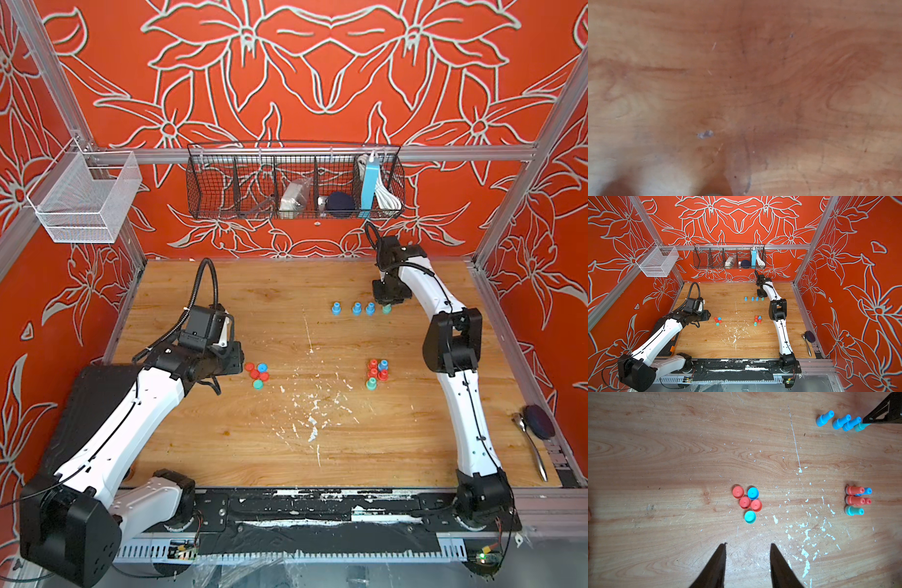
Q: If I'm looking through this camera, how far away is the point at 813,176 in centimeters? Digits only.
A: 12.6
Q: Estimate the camera's range to the point at 798,168. Report lengths in centimeters. Digits only.
A: 12.3
Q: Is the camera closer to the point at 606,90 than to the point at 844,139?
A: Yes
